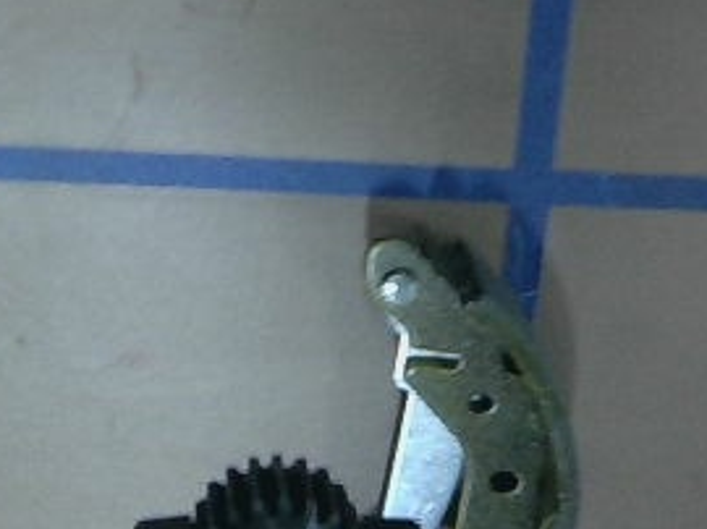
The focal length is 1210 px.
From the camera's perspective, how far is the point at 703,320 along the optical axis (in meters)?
0.342

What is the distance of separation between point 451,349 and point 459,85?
68 mm

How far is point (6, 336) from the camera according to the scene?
326 mm

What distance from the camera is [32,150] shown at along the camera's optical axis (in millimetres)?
301

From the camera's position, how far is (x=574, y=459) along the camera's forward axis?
32.0 cm

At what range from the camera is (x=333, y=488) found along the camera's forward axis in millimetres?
168

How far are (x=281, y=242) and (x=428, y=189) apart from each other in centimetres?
4.0

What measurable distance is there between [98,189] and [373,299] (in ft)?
0.249

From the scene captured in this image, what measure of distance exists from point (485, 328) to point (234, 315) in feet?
0.226

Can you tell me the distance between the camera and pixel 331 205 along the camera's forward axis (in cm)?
31.6

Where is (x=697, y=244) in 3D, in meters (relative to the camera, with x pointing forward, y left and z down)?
(0.331, -0.088, -0.006)

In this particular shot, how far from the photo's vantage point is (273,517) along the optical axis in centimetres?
16.1

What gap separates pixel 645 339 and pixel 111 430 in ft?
0.486

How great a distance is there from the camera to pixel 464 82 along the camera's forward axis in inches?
11.94

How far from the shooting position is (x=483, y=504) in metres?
0.342

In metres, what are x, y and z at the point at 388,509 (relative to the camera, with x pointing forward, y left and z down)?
(0.350, -0.009, 0.068)

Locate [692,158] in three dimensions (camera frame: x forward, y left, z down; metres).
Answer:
(0.319, -0.084, -0.027)

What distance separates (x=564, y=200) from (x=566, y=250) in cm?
1.4
